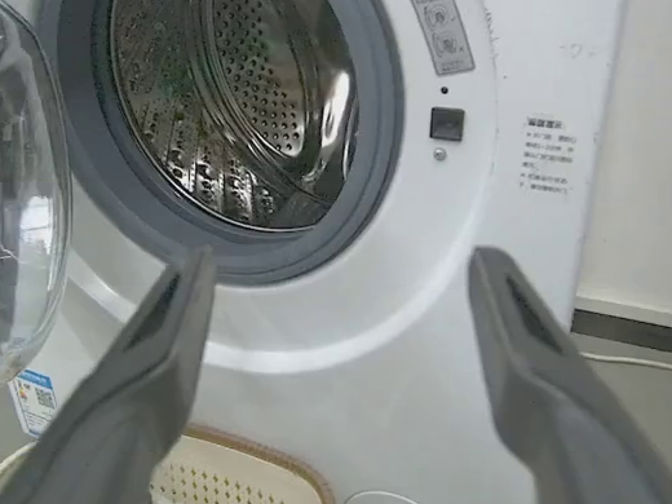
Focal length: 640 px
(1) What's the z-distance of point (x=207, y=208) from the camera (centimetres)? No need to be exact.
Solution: 62 cm from the camera.
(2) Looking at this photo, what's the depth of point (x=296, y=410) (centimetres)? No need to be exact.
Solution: It's roughly 57 cm from the lens.
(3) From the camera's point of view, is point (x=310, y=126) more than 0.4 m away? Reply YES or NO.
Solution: YES
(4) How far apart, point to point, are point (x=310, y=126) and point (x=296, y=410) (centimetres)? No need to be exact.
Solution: It's about 44 cm.
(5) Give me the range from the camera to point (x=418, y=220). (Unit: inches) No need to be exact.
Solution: It's roughly 18 in from the lens.
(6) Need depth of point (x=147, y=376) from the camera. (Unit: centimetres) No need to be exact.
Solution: It's roughly 8 cm from the lens.
